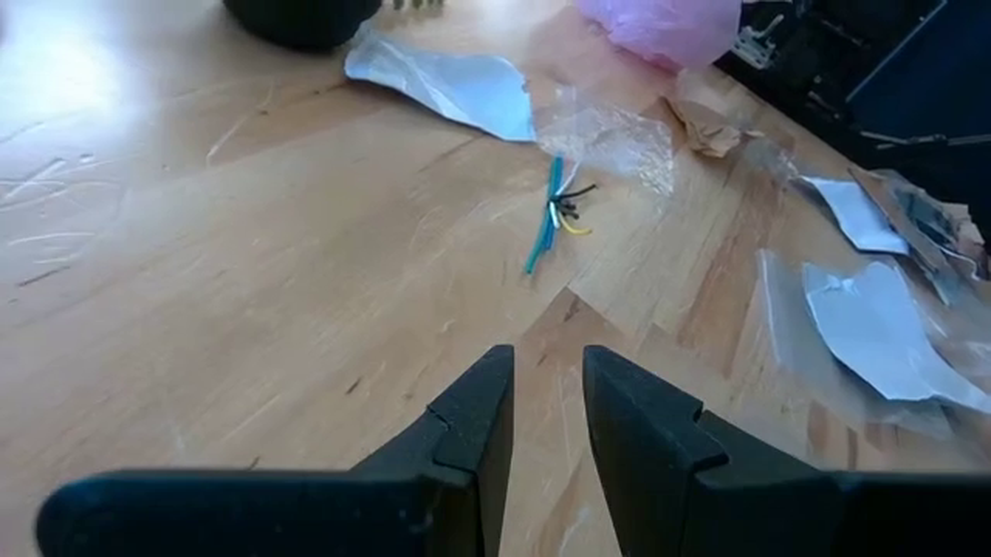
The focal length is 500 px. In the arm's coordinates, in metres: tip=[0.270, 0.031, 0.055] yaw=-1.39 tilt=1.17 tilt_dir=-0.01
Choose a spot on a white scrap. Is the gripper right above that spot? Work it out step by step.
White scrap: at (465, 85)
Spot straight below the gripper: (444, 482)
Offset right in the image ≈ -0.013 m (as if seen from straight overhead; perspective puts the point's pixel right of the landing spot)
Offset up in the image ≈ 0.226 m
Image right, in the arm's axes = (cos(yaw), sin(yaw)) = (cos(-1.39), sin(-1.39)) = (0.180, -0.984)
Image up, in the arm's axes = (-sin(yaw), cos(yaw)) = (0.984, 0.180)
Move = offset right × image right + offset up × image up = -0.013 × (0.180, -0.984) + 0.226 × (0.984, 0.180) = (0.220, 0.053) m
New position = tip + move = (0.270, 0.031) + (0.220, 0.053) = (0.490, 0.084) m
Distance to move = √(0.220² + 0.053²) = 0.226 m
Lined up (within 0.02 m)? 0.226 ≥ 0.02, so no
